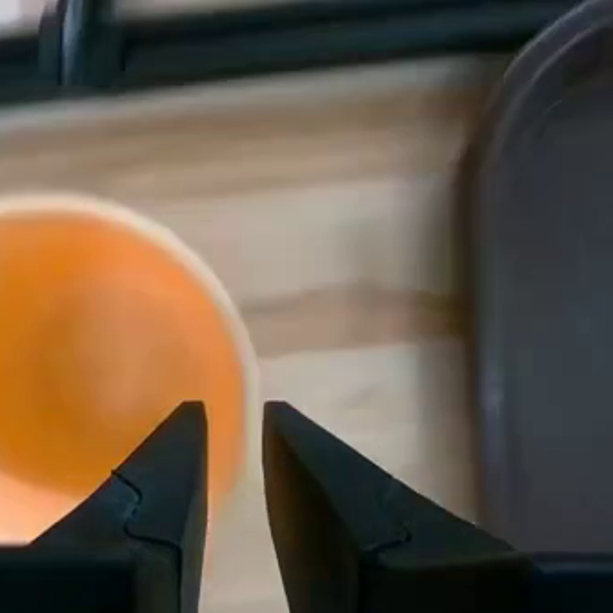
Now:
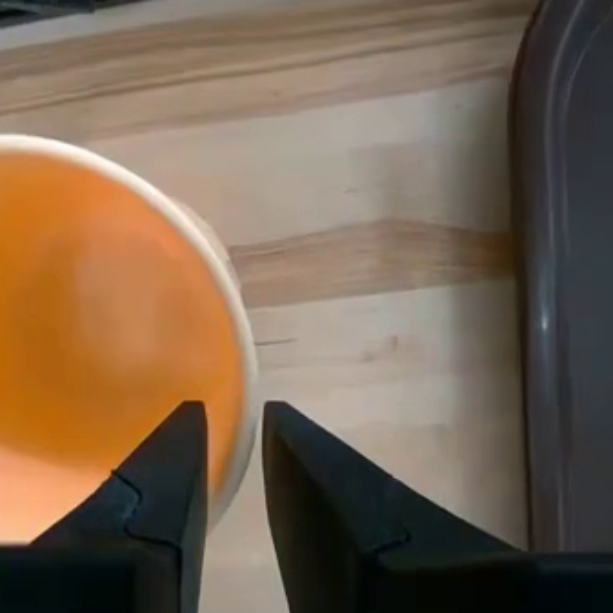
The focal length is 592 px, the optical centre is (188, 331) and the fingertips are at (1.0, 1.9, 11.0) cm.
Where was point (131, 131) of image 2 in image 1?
[146, 204]
